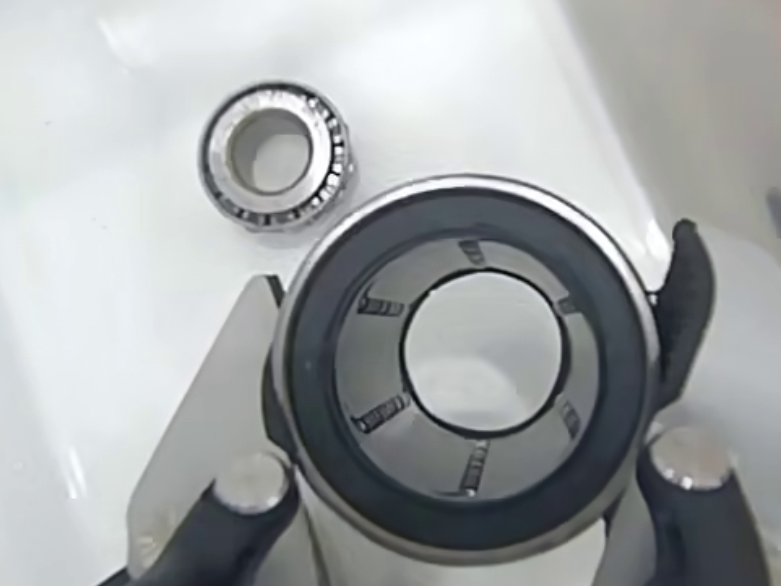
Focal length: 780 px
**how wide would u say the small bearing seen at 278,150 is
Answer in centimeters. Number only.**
3.7

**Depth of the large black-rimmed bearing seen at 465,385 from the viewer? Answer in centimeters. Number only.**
18.4

